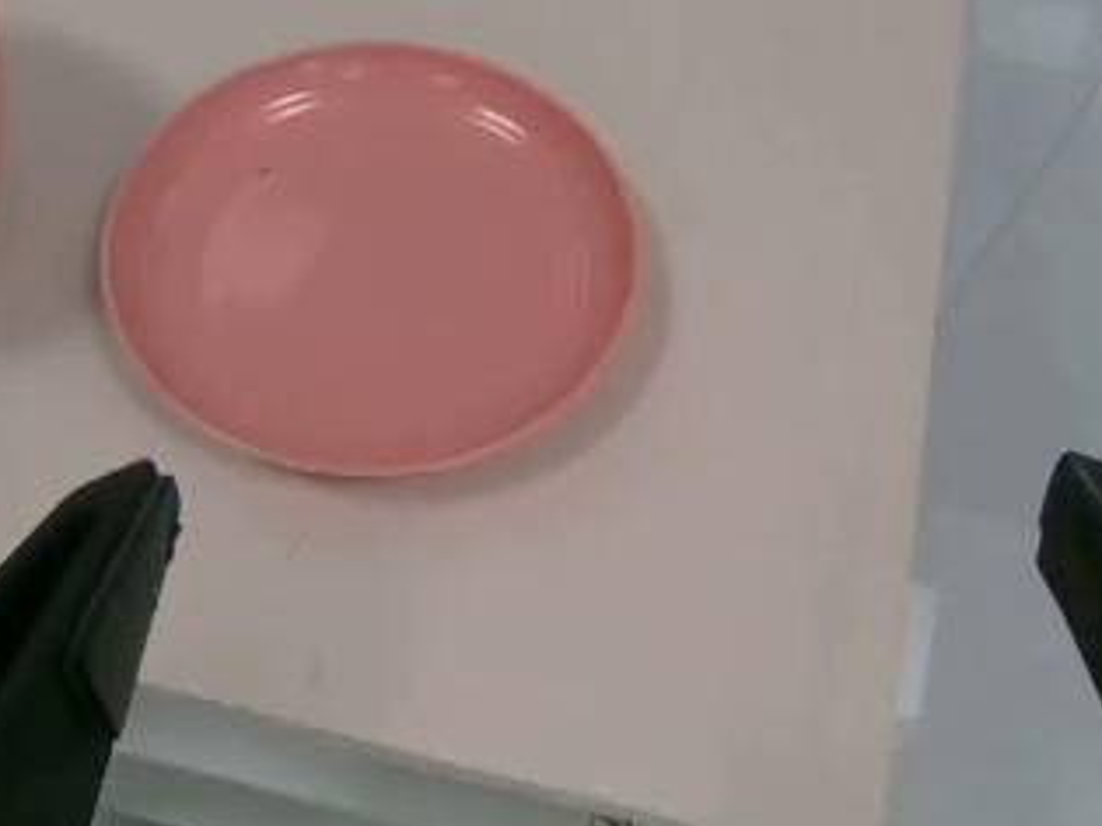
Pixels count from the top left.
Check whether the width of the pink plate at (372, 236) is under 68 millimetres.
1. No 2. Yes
1
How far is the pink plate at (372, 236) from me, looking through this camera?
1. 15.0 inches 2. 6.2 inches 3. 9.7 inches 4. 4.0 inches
1
